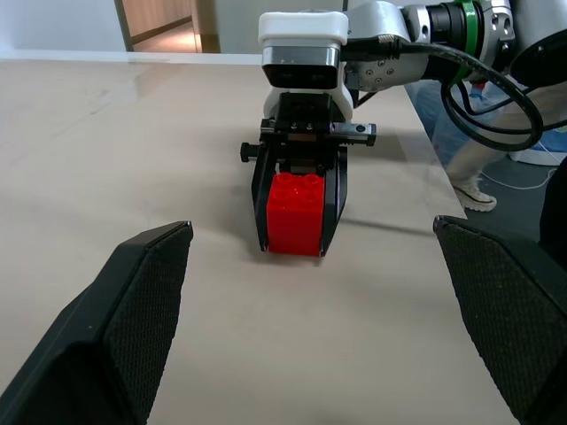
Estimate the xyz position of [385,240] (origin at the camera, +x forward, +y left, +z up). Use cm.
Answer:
(23.3, -6.8, -1.8)

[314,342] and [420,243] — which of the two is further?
[420,243]

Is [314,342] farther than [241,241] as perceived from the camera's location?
No

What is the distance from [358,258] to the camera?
0.716 ft

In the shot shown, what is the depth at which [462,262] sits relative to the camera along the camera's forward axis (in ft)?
0.29

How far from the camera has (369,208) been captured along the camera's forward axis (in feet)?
0.87

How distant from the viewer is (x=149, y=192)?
0.28 meters

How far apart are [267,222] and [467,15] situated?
0.759 feet

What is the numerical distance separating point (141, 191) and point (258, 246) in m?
0.12

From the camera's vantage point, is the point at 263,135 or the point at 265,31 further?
the point at 263,135

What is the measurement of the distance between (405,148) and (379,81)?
8.4 centimetres

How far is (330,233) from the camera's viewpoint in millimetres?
213

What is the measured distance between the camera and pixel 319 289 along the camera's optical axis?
0.652 ft

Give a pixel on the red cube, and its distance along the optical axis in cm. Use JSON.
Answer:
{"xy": [293, 213], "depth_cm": 19.8}

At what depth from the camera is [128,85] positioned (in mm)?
550

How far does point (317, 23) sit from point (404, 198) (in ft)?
0.49

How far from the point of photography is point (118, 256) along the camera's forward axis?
0.236ft

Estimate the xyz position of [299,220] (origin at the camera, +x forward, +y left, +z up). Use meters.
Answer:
(0.201, -0.010, -0.004)
